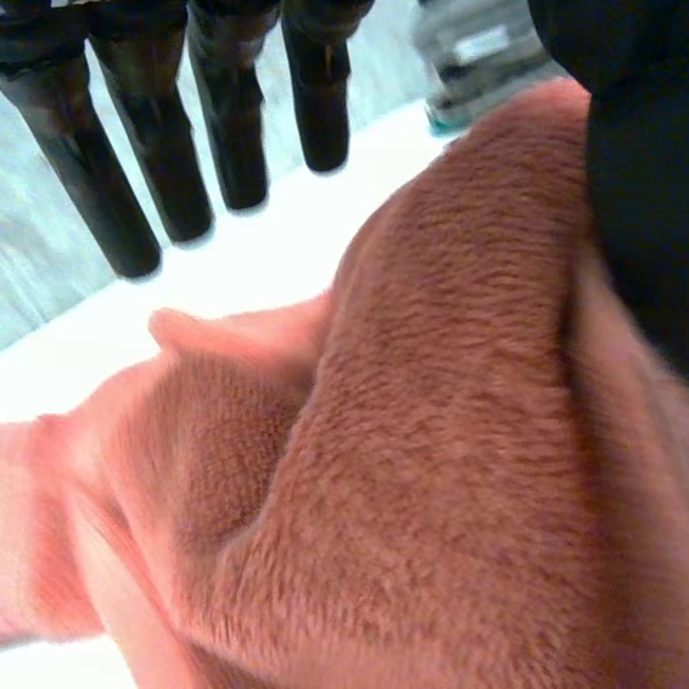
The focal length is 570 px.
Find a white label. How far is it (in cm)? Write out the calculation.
Location: (490, 42)
Edge pixels: (455, 55), (507, 34)
Size in pixels = sqrt((507 - 455)^2 + (55 - 34)^2) = 56 px
Real size ≈ 4.7 cm
Depth = focal length * real size / size in pixels = 570 * 4.7 / 56 = 47.8 cm
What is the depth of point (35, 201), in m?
0.602
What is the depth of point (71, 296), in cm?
63.8
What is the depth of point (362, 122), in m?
0.862
